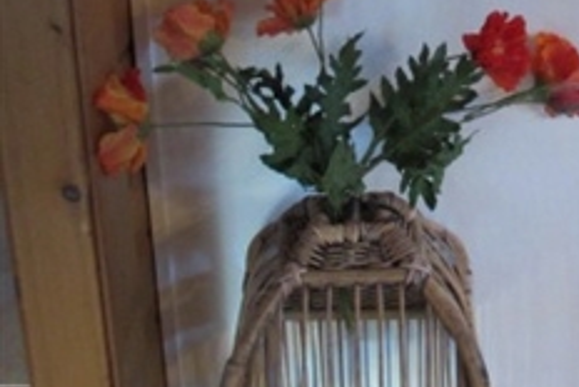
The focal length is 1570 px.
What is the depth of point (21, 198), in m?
1.56
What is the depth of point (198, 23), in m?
1.57
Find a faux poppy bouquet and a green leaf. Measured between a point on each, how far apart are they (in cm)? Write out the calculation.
Faux poppy bouquet: at (340, 91), depth ≈ 157.1 cm
Green leaf: at (423, 118), depth ≈ 157.8 cm
Offset across the image ≈ 8.7 cm
Depth offset = 157.8 − 157.1 = 0.7 cm
Straight-line distance = √(offset across the image² + depth offset²) = √(8.7² + 0.7²) = 8.7 cm
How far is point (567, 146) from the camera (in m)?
1.74
